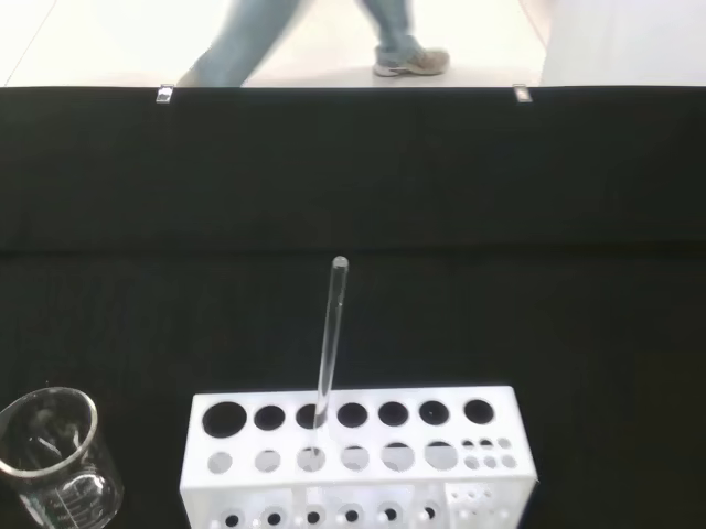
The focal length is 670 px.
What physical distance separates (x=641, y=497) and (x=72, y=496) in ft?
1.360

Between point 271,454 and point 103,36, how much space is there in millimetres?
2332

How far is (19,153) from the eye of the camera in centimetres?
82.2

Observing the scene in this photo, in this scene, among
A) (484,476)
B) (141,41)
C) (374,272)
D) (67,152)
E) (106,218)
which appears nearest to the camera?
(484,476)

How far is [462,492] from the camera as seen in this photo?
0.461m

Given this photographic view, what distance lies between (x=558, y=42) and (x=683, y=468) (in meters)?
1.227

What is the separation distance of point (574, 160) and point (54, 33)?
217.9cm

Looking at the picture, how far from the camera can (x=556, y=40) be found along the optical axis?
1.561 m

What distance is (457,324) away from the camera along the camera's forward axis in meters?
0.645

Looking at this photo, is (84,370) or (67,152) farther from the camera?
(67,152)

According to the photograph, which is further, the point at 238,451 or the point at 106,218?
the point at 106,218

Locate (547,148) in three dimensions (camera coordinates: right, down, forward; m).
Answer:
(0.245, -0.150, 0.868)

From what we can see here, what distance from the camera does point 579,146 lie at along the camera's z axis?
87.5 centimetres

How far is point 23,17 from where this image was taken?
251.5 cm

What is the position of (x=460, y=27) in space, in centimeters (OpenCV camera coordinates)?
(39.6, -90.8, 257.9)

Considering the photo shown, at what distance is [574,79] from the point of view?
1.470 m

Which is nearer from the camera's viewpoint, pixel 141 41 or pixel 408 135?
pixel 408 135

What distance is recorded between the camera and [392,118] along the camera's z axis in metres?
0.910

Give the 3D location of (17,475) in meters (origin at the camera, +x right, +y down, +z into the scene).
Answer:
(-0.208, 0.130, 0.418)

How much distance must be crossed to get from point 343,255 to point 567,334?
0.237 m

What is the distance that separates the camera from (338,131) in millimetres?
881

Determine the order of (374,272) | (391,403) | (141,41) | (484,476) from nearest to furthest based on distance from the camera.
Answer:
(484,476), (391,403), (374,272), (141,41)

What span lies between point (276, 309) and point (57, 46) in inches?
82.54
